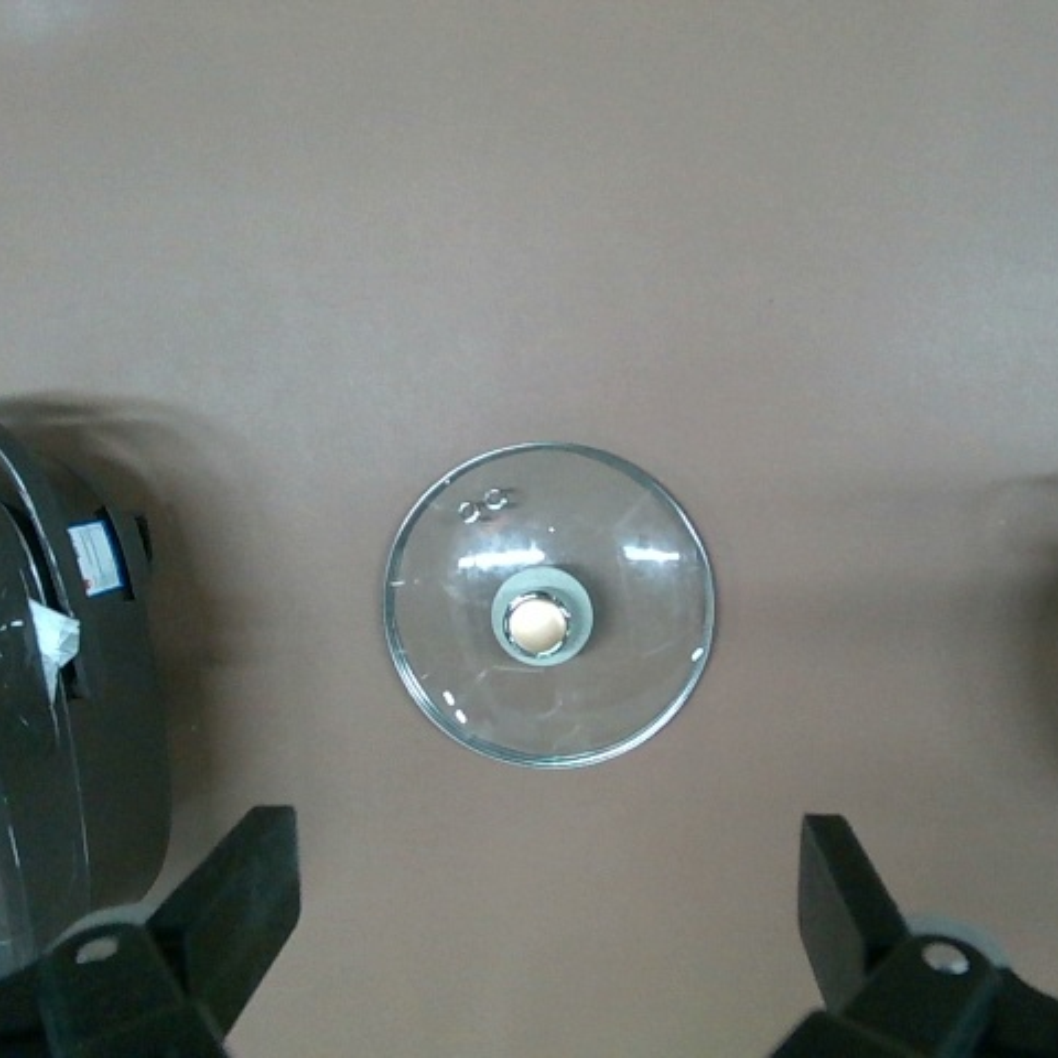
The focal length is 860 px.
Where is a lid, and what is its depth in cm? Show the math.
Pixel: (549, 585)
Endpoints: (384, 605), (713, 605)
Size in pixels = 713 − 384 = 329 px
Real size ≈ 24.2 cm
Distance from the camera = focal length × real size ÷ size in pixels = 860 × 24.2 ÷ 329 = 63.3 cm
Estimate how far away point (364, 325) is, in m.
0.607
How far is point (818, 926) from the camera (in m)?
0.138
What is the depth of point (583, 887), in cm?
65.6
